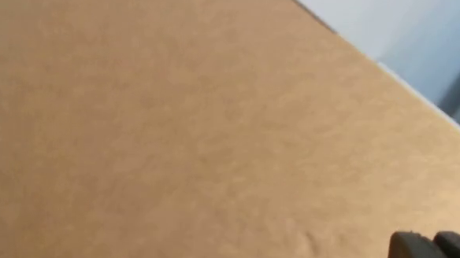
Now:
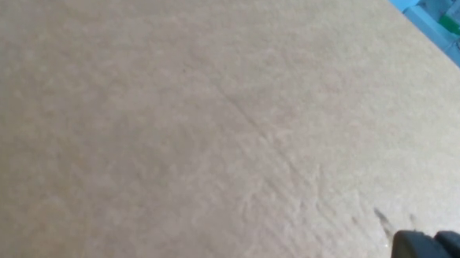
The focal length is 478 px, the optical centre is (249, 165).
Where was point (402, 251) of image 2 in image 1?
on the gripper
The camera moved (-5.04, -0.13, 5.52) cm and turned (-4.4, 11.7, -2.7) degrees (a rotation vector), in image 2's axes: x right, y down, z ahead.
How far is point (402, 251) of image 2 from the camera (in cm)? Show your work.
Match in image 1: it moves with the camera, so can't triangulate
Depth ≈ 10.8 cm
